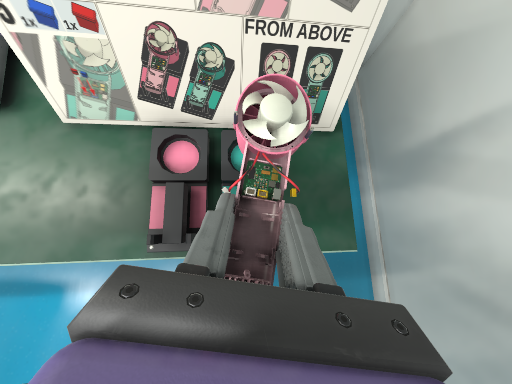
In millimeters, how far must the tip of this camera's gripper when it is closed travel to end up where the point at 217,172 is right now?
174

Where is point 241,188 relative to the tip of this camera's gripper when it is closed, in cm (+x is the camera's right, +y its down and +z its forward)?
(-1.2, -2.0, 0.1)

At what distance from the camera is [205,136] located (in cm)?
29.8

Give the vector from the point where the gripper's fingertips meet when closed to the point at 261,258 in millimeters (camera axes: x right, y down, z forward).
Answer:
(4, 32, -6)

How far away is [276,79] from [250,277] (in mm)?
153

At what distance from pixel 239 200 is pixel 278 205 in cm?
3.0

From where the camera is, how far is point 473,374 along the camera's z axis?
2.031 ft

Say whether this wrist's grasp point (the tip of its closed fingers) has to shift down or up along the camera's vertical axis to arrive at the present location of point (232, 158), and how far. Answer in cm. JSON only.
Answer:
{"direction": "up", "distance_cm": 6.9}

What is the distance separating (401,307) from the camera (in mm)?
66

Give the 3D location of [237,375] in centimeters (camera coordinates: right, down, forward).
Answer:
(-0.4, 3.8, 4.1)

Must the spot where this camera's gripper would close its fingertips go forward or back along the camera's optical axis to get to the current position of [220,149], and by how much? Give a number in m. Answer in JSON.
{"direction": "forward", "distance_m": 0.165}

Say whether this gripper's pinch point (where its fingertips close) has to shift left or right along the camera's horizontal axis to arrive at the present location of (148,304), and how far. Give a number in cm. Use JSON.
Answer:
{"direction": "left", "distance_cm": 2.8}

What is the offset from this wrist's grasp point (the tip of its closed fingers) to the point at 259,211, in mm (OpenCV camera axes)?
(2, -2, 2)

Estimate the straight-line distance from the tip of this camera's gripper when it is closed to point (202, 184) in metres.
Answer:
0.17

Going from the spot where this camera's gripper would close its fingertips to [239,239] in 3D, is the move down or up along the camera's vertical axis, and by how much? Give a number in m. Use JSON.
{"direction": "down", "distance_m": 0.018}

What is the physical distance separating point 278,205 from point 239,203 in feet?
0.10

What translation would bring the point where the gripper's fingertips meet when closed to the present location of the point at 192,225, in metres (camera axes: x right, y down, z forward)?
(-0.090, 0.030, 0.129)

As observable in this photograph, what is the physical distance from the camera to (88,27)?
0.711 ft

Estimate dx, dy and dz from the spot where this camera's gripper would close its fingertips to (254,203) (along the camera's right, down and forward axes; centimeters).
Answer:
(-0.1, -0.8, 0.2)

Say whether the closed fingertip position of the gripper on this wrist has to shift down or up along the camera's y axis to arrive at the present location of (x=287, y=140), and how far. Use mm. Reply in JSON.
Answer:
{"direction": "up", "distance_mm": 56}
